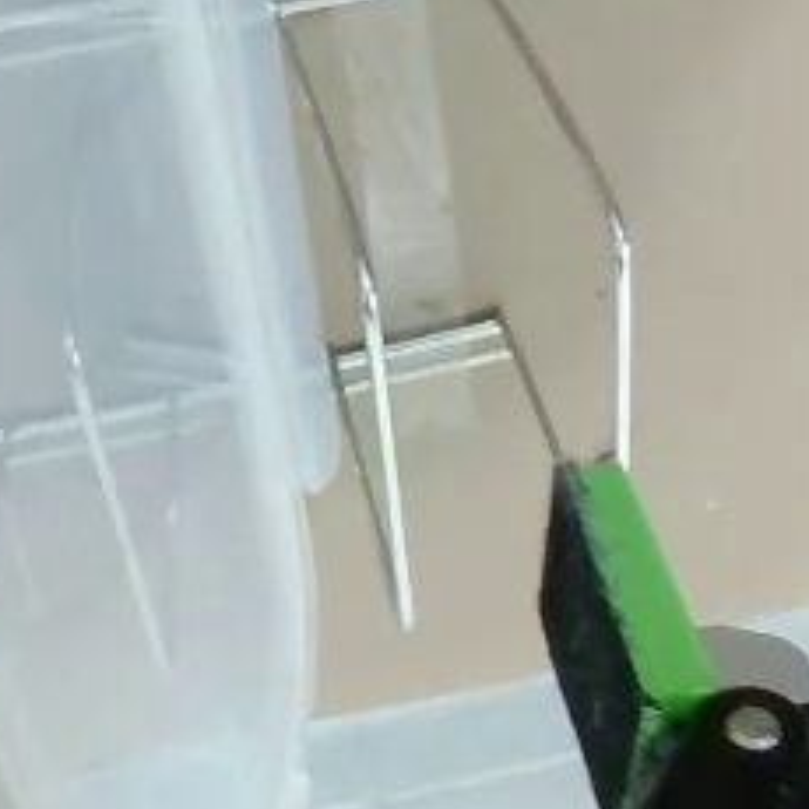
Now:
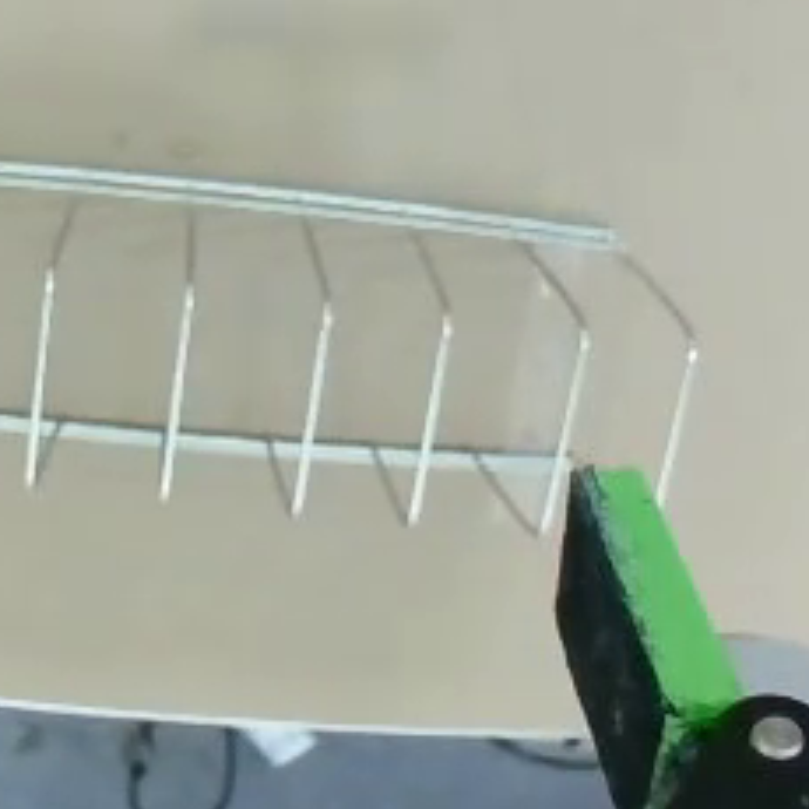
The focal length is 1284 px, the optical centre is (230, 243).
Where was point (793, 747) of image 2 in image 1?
on the gripper
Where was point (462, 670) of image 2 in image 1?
[434, 626]
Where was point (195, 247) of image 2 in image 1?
out of view
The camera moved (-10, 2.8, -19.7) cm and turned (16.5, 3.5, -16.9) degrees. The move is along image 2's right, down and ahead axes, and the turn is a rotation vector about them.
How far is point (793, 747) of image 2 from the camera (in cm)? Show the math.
Match in image 1: it moves with the camera, so can't triangulate
Depth ≈ 9.3 cm
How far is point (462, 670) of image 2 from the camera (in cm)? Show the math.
Match in image 1: (434, 626)
Lens distortion: too large to triangulate
Depth ≈ 47.9 cm
